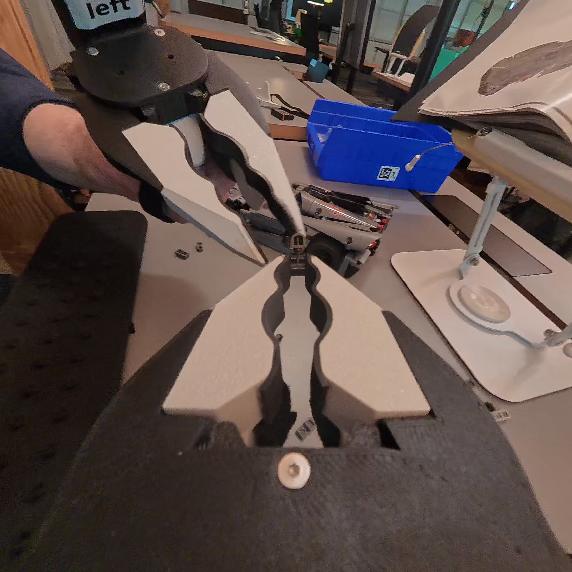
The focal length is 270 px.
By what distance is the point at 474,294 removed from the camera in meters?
0.344

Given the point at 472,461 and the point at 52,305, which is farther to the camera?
the point at 52,305

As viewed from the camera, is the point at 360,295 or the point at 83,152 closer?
the point at 360,295

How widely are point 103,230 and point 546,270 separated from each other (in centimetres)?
65.3

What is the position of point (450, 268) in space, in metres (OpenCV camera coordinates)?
(0.245, -0.025, 0.389)

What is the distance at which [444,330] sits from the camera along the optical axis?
0.305m

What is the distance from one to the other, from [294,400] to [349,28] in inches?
71.13

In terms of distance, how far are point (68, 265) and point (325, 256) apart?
27.6 cm

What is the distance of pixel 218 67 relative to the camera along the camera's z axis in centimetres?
17.1

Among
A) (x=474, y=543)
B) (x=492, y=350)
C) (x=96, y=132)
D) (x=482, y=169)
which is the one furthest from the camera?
(x=482, y=169)

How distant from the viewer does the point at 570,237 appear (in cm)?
159.4

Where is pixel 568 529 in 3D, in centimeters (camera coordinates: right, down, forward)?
(20.7, 17.8, 18.9)

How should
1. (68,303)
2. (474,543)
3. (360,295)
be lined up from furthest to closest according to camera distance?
(68,303), (360,295), (474,543)

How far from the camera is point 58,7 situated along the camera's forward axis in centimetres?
13.9

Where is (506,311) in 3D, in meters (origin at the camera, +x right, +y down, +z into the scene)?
(0.277, 0.032, 0.326)

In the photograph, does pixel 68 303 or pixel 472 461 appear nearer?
pixel 472 461

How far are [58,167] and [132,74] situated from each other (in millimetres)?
157

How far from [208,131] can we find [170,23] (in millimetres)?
1726

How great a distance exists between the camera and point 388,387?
6.8 cm

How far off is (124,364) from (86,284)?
94 mm

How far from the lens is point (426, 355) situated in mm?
76

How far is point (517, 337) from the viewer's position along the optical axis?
1.017 ft

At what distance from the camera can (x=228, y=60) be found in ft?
4.095
